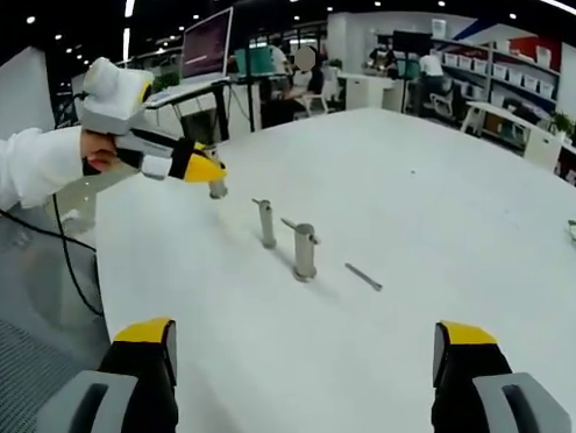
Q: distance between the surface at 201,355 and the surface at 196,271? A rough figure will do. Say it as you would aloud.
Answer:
eleven centimetres
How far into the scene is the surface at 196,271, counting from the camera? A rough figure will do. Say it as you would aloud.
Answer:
twenty-eight centimetres
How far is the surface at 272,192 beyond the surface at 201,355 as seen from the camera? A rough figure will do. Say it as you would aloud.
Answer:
twenty-three centimetres
